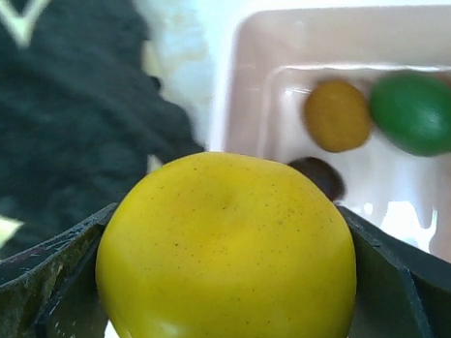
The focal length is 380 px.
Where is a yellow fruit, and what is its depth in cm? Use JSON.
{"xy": [225, 266], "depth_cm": 8.8}
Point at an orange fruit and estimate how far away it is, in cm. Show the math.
Location: (337, 113)
Edge pixels: (327, 79), (345, 150)
Span in the image = sqrt((345 - 327)**2 + (150 - 79)**2) = 73 px
Actual span ~ 6.9 cm
Distance = focal length * actual span / span in the image = 380 * 6.9 / 73 = 35.9 cm
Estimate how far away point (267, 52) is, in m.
0.325
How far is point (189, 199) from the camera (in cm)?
10.0
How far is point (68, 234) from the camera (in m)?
0.109
